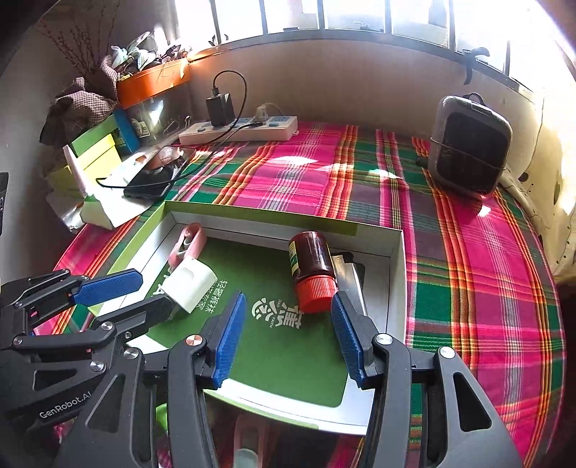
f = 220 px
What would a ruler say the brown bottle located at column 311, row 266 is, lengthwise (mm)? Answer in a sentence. The maximum extent of the brown bottle located at column 311, row 266 is roughly 61 millimeters.
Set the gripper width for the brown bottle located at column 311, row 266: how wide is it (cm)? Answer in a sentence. From the image, the width of the brown bottle located at column 311, row 266 is estimated at 2.9 centimeters.
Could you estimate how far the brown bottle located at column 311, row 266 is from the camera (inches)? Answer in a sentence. The brown bottle located at column 311, row 266 is at a depth of 5.9 inches.
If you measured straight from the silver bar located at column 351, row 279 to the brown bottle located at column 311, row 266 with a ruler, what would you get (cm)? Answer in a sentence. Taking depth into account, the silver bar located at column 351, row 279 and the brown bottle located at column 311, row 266 are 3.6 centimeters apart.
